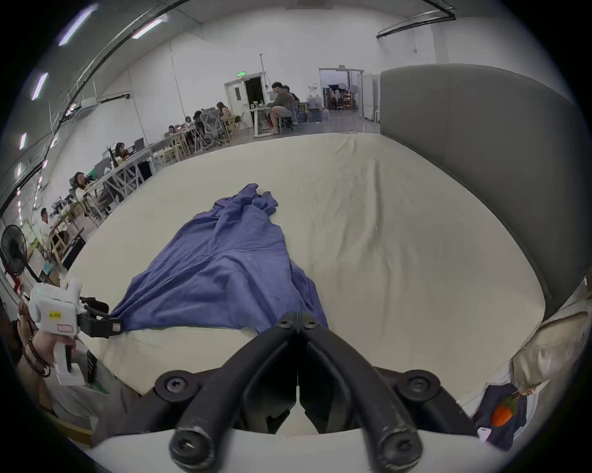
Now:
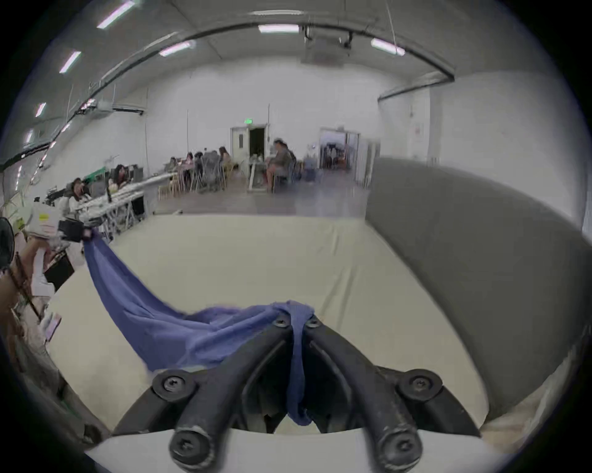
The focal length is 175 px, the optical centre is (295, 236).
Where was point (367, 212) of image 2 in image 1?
[382, 129]
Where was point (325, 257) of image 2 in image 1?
[346, 156]
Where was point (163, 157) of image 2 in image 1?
[161, 128]
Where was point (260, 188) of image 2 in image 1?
[266, 133]
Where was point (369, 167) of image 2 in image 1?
[376, 102]
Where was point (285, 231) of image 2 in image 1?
[301, 145]
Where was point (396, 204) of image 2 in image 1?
[409, 106]
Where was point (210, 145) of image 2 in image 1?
[206, 105]
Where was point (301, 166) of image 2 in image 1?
[305, 107]
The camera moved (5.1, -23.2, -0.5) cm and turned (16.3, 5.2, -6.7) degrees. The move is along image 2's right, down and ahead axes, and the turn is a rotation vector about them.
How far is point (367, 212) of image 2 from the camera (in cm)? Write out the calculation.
Match in image 1: (382, 129)
Lens distortion: too large to triangulate
Depth: about 122.4 cm
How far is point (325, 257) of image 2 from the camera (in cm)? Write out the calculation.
Match in image 1: (346, 156)
Lens distortion: too large to triangulate
Depth: about 86.3 cm
